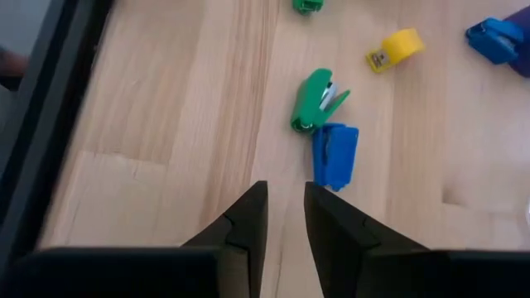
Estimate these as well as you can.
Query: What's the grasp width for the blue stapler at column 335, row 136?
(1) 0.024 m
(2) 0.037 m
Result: 1
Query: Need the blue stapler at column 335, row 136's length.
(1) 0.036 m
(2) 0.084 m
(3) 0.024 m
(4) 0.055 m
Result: 1
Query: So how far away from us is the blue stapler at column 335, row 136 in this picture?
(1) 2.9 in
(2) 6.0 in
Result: 2
